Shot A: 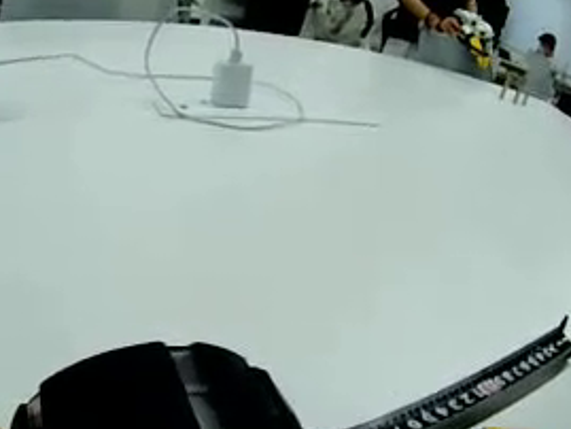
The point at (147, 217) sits 30.0 cm from the camera.
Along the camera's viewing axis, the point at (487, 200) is 48.1 cm out.
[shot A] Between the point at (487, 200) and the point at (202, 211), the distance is 33.3 cm.
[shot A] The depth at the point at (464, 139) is 68.1 cm.
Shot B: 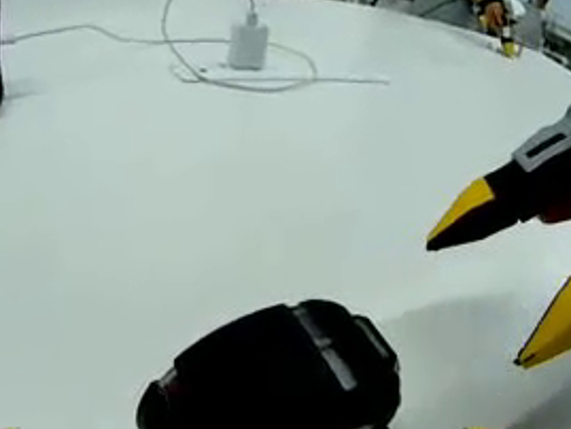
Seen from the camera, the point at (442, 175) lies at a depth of 41.4 cm.
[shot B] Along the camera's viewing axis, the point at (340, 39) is 77.7 cm out.
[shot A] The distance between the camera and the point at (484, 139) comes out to 72.7 cm.
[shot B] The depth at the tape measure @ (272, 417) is 10.6 cm.
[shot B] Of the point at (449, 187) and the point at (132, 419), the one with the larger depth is the point at (449, 187).
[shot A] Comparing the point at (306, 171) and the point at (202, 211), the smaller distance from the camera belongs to the point at (202, 211).
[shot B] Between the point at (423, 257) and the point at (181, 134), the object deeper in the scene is the point at (181, 134).
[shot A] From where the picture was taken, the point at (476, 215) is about 43.4 cm away.
